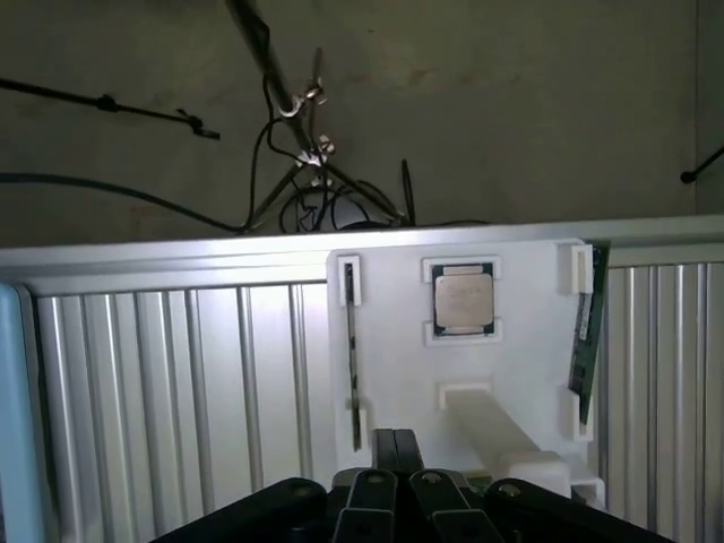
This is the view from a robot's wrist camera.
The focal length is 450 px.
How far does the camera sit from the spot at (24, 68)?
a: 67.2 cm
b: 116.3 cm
b: 116.3 cm
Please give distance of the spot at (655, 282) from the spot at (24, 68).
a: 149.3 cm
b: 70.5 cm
a: 149.3 cm
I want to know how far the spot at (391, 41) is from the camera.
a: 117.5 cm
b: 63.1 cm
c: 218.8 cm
a: 117.5 cm
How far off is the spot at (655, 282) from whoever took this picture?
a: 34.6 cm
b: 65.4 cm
a: 34.6 cm
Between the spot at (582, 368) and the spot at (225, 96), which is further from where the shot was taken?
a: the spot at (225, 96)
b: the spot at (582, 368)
a: the spot at (225, 96)
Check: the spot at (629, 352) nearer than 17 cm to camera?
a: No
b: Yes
a: No
